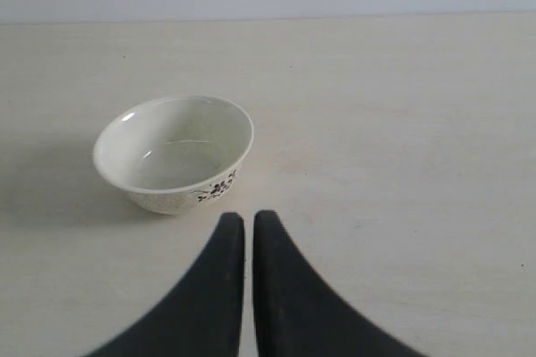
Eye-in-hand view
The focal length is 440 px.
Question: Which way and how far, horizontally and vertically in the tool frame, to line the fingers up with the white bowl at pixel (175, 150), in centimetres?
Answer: Left: 6.5 centimetres, then down: 9.0 centimetres.

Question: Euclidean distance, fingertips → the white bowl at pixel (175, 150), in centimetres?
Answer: Approximately 29.2 centimetres.

